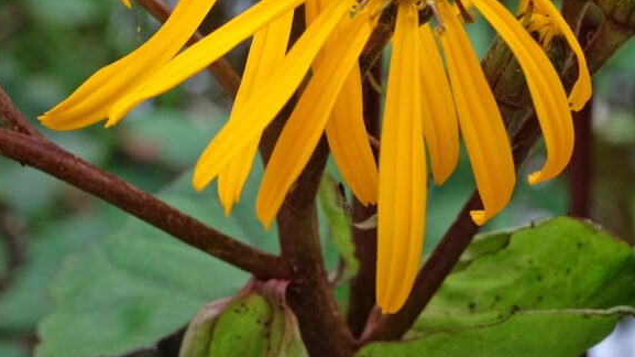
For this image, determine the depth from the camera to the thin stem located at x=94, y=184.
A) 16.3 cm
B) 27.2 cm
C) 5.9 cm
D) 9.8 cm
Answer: B) 27.2 cm
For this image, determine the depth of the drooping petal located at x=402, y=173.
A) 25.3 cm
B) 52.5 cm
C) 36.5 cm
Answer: A) 25.3 cm
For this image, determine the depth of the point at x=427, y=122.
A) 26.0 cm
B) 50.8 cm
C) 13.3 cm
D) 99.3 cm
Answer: A) 26.0 cm
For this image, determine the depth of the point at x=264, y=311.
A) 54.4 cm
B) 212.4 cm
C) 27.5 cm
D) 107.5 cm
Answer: C) 27.5 cm
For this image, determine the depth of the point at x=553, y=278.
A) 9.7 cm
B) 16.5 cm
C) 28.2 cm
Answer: C) 28.2 cm
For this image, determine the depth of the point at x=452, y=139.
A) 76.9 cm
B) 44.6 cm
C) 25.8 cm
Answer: C) 25.8 cm
